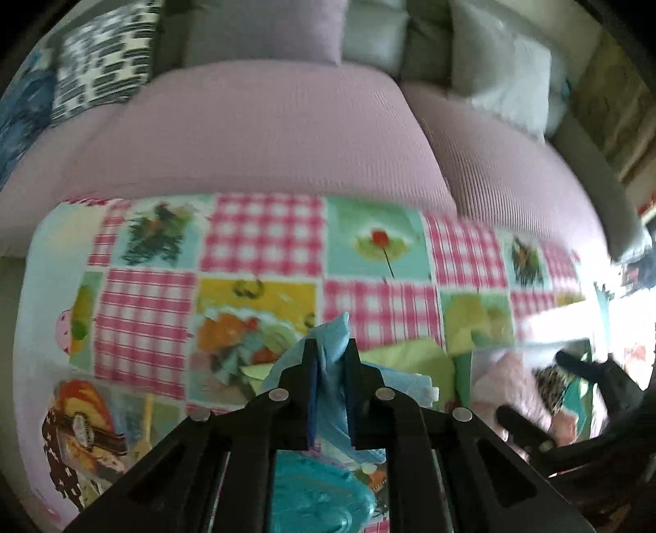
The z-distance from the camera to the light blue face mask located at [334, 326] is 0.115 m.
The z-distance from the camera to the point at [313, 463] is 0.115 m.
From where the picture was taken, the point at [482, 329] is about 0.243 m away.
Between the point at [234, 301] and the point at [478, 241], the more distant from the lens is the point at [478, 241].
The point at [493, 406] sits 0.169 m from the camera.
